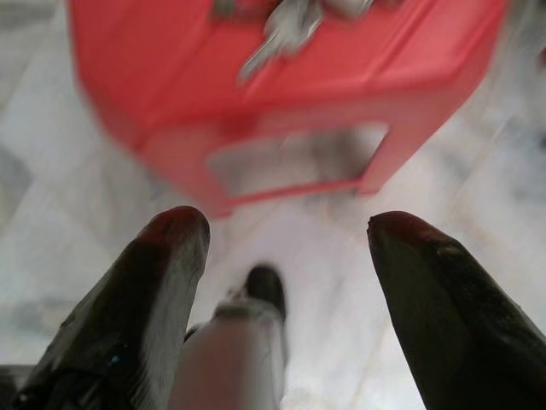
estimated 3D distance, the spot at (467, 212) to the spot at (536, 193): 12.7 cm
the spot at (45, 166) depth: 66.8 cm
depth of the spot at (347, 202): 62.6 cm
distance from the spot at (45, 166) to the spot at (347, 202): 58.4 cm
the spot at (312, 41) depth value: 20.0 cm
